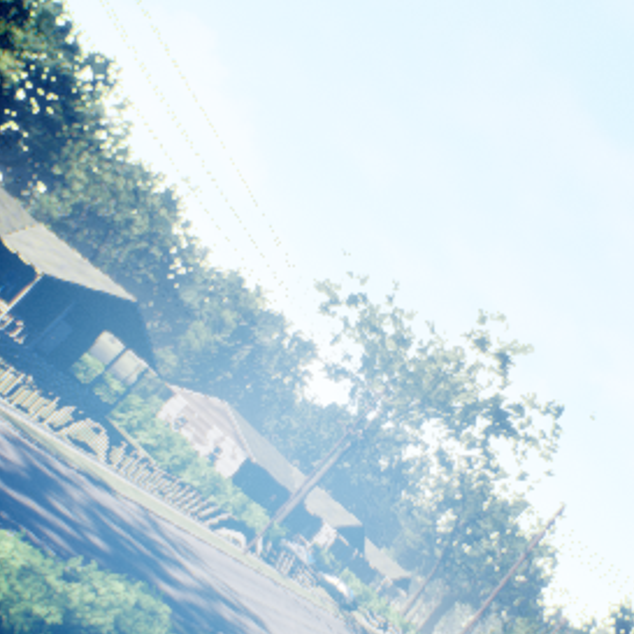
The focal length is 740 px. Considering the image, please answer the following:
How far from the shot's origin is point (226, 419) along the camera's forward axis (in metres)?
64.2

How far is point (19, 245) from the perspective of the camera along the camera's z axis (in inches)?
1595

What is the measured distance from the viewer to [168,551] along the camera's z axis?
24.7 metres

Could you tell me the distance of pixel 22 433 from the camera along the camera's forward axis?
2381 centimetres

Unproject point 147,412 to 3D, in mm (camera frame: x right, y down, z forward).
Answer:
(-11768, 7106, 52543)

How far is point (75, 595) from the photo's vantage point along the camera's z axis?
8.05 metres

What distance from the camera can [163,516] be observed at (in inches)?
1186

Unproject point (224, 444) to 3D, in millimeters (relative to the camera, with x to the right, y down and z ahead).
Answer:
(-7762, 11335, 62944)

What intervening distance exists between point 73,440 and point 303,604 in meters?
17.7

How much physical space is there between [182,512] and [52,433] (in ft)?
32.7

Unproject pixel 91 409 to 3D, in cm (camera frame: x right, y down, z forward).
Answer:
(-1371, 609, 4616)

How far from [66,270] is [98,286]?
178 cm

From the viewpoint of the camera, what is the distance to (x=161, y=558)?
74.9 ft

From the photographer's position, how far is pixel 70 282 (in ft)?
128

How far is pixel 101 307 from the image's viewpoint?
1640 inches
